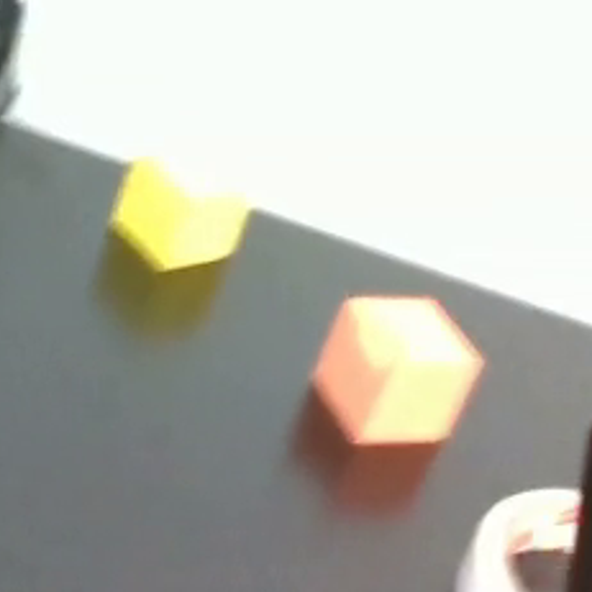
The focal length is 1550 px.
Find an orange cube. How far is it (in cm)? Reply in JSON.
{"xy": [393, 375], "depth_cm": 55.8}
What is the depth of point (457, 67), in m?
0.687
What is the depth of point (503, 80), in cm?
68.6
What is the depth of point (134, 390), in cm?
55.7
